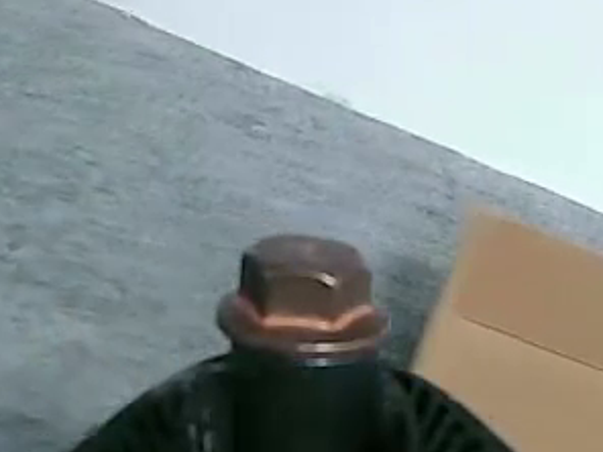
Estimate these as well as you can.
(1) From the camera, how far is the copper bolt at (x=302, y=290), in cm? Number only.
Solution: 11.0
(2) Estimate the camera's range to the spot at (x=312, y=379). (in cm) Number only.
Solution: 10.8
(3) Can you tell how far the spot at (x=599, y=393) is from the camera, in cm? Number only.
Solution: 33.9
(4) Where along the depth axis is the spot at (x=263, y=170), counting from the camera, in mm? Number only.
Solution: 425
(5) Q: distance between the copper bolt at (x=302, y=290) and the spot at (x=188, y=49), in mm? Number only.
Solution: 423
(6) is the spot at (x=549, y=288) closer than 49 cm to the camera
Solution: yes
